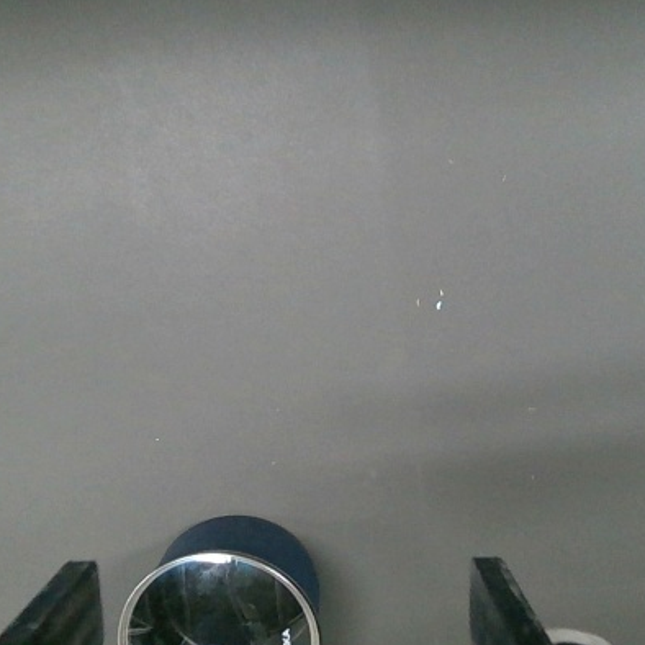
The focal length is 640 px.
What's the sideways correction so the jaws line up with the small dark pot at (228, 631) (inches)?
Roughly 2.9 inches to the left.
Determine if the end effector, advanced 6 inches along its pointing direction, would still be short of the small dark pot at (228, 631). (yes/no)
Yes.
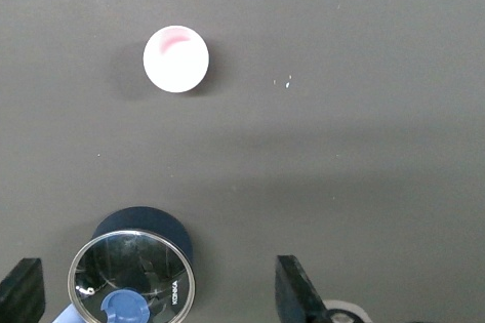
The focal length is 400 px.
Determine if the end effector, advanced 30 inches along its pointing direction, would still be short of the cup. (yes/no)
No.
